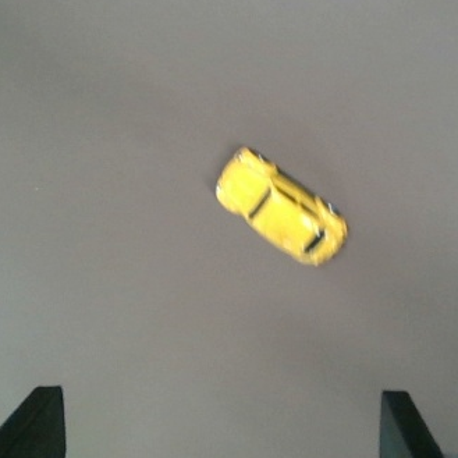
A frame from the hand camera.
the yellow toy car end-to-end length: 11 centimetres
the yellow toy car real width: 5 centimetres
